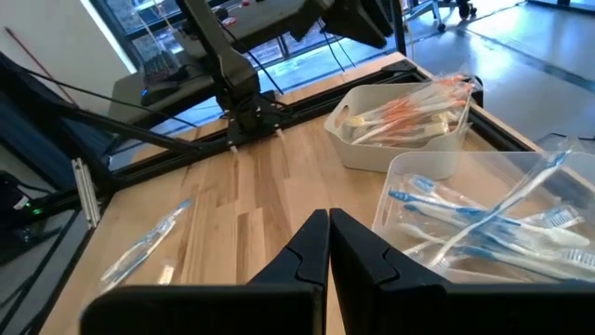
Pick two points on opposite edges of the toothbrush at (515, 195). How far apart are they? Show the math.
Real size: about 16.7 cm
Edge pixels: (430, 264), (569, 152)
Size in the image = sqrt((569 - 430)^2 + (264 - 152)^2) = 179 px
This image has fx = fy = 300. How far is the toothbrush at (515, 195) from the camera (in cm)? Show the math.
Distance from the camera = focal length * real size / size in the image = 300 * 16.7 / 179 = 28.0 cm
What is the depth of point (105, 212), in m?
0.641
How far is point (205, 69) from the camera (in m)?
0.964
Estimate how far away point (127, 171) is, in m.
0.714
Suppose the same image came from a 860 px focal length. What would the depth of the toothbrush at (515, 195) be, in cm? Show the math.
Distance from the camera = focal length * real size / size in the image = 860 * 16.7 / 179 = 80.2 cm
